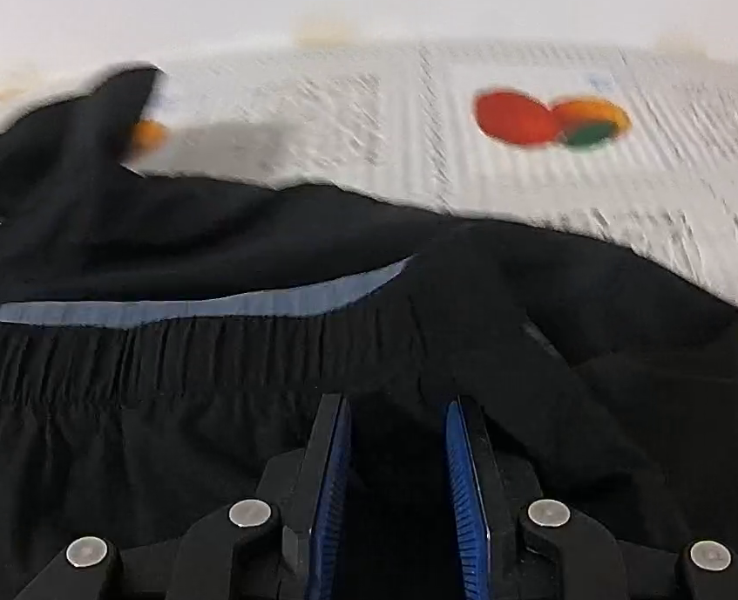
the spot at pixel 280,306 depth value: 171 mm
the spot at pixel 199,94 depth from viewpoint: 291 mm
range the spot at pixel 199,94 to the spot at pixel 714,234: 281 mm
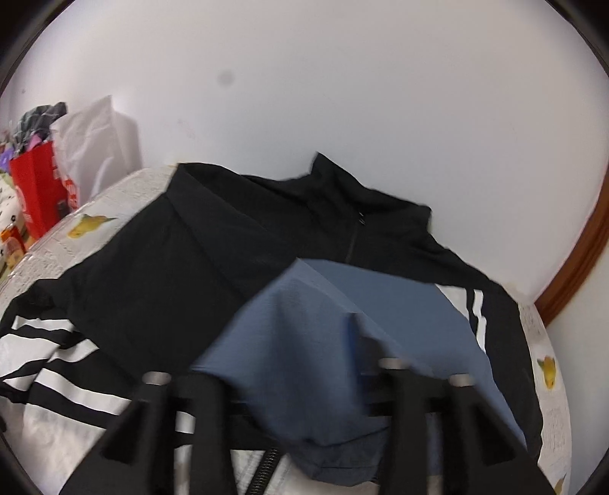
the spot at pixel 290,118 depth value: 309 mm
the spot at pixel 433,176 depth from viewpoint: 316 mm
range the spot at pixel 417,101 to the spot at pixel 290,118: 192 mm
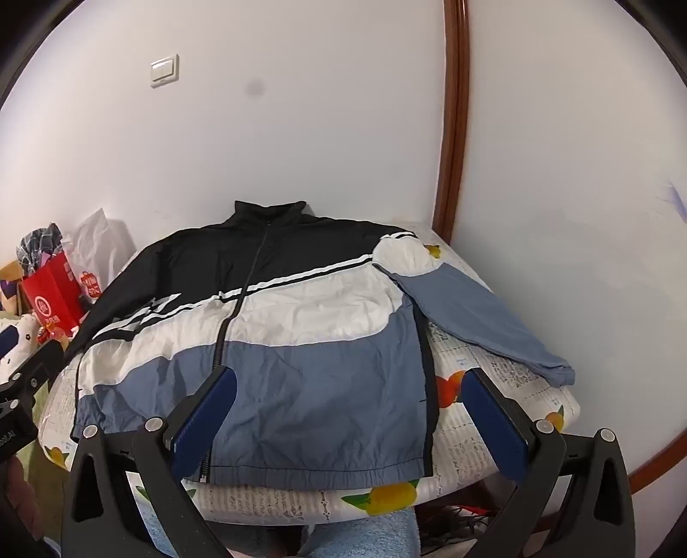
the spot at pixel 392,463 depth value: 220 mm
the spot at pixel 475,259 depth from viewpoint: 670 mm
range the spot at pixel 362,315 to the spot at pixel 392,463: 233 mm
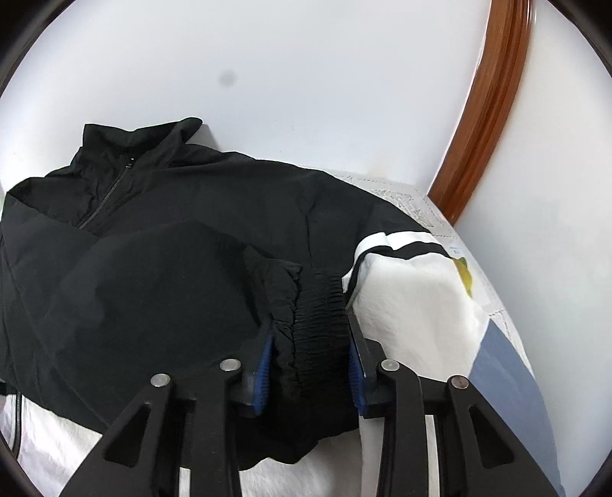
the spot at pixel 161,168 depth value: 231 mm
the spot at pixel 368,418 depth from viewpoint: 67 mm
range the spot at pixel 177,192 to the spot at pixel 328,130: 229 mm
